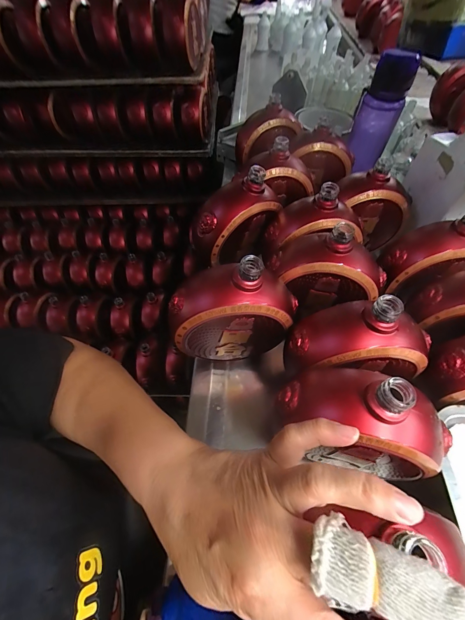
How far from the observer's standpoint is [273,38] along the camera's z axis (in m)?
1.40

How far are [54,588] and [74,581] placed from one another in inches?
0.63

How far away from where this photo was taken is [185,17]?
0.65 meters

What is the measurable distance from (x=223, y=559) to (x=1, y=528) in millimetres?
133

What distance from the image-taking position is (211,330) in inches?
11.22

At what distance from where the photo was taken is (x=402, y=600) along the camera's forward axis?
0.11 metres

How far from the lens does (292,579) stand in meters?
0.13

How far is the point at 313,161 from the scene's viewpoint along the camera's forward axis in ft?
1.63

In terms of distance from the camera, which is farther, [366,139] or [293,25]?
[293,25]

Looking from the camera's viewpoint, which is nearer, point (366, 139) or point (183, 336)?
point (183, 336)

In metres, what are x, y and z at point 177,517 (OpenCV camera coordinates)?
(-0.032, 0.123, 0.165)

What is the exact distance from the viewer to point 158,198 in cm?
100.3

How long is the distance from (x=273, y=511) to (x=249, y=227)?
0.32 m

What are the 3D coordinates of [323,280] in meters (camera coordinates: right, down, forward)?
(0.105, -0.034, 0.322)

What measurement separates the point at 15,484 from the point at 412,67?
2.385 feet

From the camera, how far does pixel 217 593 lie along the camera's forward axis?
0.14 meters

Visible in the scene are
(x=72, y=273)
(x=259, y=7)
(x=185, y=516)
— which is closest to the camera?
(x=185, y=516)

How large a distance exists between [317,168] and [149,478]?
1.732ft

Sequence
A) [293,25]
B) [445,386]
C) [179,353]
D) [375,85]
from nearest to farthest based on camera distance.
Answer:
1. [445,386]
2. [375,85]
3. [179,353]
4. [293,25]

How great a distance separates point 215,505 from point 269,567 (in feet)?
0.13

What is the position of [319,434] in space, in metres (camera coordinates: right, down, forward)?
(0.051, 0.072, 0.162)

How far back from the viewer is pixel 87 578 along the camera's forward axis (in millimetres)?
196

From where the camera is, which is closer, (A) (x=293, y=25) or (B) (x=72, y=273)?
(B) (x=72, y=273)
